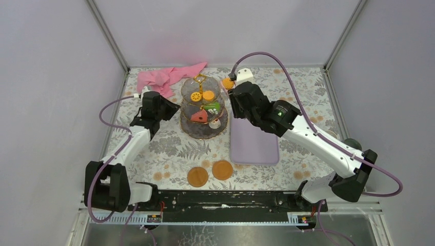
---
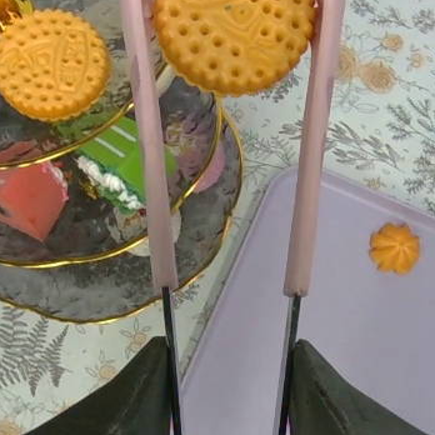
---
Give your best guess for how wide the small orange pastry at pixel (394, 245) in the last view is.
4.1 centimeters
